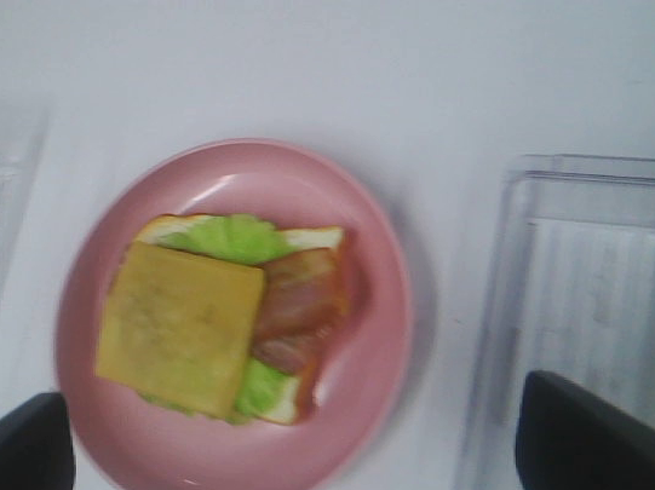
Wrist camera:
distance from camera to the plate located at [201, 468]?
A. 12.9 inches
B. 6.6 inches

A

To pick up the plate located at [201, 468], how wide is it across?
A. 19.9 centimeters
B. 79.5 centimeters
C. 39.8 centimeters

A

